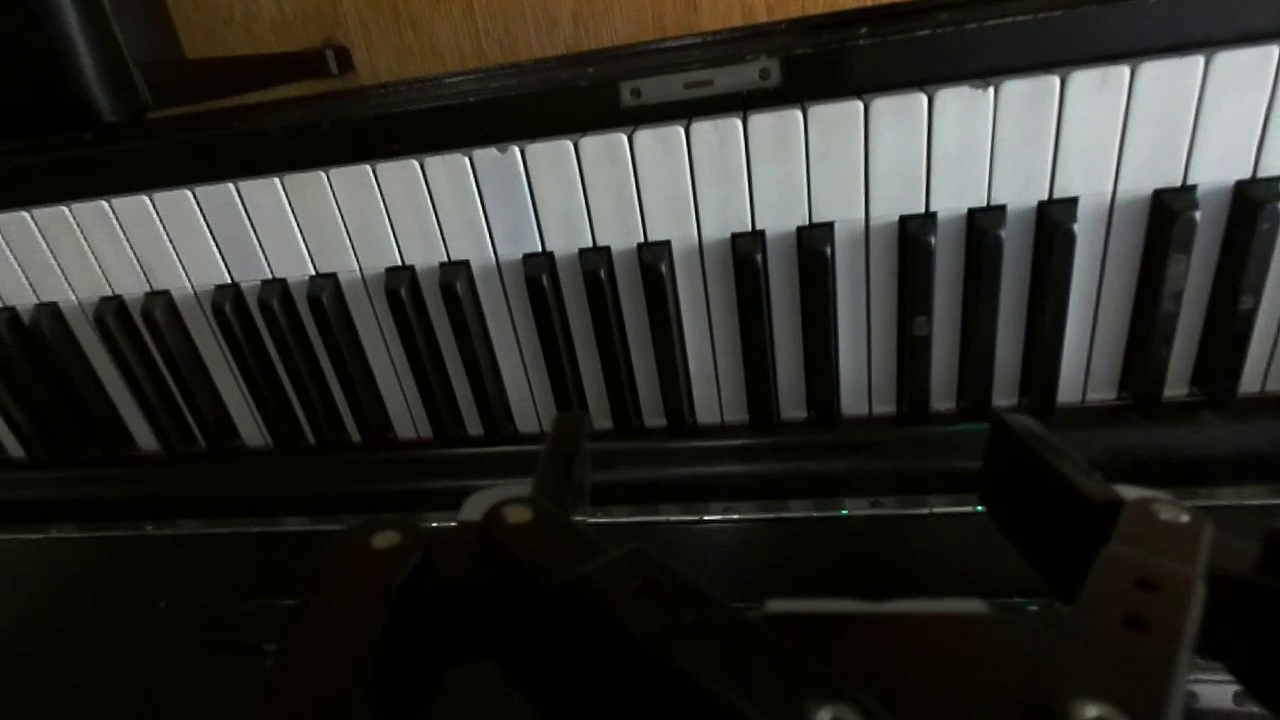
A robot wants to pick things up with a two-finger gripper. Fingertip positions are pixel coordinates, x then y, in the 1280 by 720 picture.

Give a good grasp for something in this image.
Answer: [[439, 335], [504, 331]]

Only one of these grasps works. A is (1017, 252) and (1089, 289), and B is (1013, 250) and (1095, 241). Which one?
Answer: B

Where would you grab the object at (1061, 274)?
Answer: [[1007, 275], [1100, 266]]

